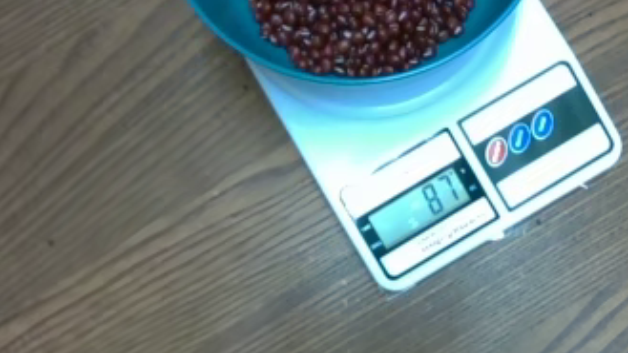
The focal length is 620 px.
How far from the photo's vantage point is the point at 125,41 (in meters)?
0.387

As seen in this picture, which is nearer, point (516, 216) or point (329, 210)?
point (516, 216)

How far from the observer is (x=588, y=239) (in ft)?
1.066

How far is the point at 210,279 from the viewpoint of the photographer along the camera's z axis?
35.6 cm

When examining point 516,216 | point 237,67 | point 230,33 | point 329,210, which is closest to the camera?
point 230,33

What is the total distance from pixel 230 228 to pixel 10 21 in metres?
0.180

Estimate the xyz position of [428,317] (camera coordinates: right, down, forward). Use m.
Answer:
(0.063, 0.078, 0.333)

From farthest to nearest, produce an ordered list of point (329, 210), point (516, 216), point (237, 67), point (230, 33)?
point (237, 67) → point (329, 210) → point (516, 216) → point (230, 33)

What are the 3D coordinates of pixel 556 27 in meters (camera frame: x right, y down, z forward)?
(0.139, -0.086, 0.347)

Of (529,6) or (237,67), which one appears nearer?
(529,6)

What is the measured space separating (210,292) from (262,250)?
3.7cm

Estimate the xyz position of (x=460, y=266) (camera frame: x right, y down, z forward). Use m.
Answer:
(0.081, 0.050, 0.334)

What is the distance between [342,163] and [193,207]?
0.091m

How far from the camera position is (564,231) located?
12.91 inches

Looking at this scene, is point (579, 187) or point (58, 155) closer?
point (579, 187)

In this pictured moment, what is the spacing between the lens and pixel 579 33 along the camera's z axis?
0.344 metres

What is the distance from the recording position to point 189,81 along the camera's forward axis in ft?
1.237

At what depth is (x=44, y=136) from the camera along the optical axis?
0.385 metres

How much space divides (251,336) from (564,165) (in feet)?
0.641

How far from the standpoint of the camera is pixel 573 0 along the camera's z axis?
1.140ft

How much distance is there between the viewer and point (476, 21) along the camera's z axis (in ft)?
1.012

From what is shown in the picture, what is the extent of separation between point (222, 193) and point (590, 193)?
0.680 feet

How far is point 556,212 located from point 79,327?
0.901ft
